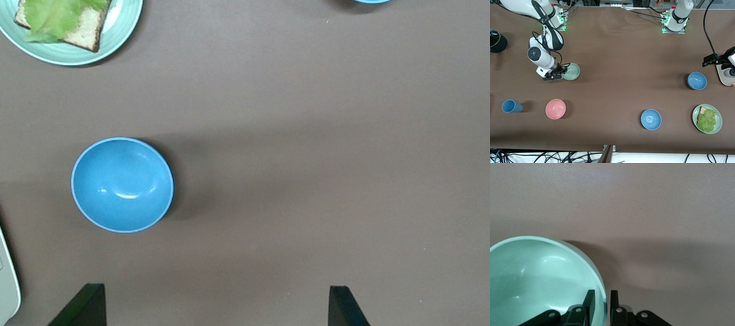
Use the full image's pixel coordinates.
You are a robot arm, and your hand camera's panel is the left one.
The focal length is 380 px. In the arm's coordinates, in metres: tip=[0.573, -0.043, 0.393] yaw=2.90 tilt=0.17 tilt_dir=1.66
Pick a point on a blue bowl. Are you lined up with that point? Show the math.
Blue bowl: pixel (122, 184)
Spot straight below the gripper: (220, 127)
Gap right in the picture ≈ -0.143 m
Gap up in the picture ≈ -0.077 m
Picture right, in the arm's axes = (cos(yaw), sin(yaw)) = (cos(2.90), sin(2.90)) = (-0.971, 0.239)
Picture up, in the arm's axes = (-sin(yaw), cos(yaw)) = (-0.239, -0.971)
Move = gap right · picture right + gap up · picture up = -0.143 · (-0.971, 0.239) + (-0.077) · (-0.239, -0.971) = (0.157, 0.041) m
Target = tip + move = (0.573, -0.043) + (0.157, 0.041) = (0.730, -0.002) m
Distance to move = √(0.157² + 0.041²) = 0.162 m
Lined up (within 0.02 m)? 0.162 ≥ 0.02, so no
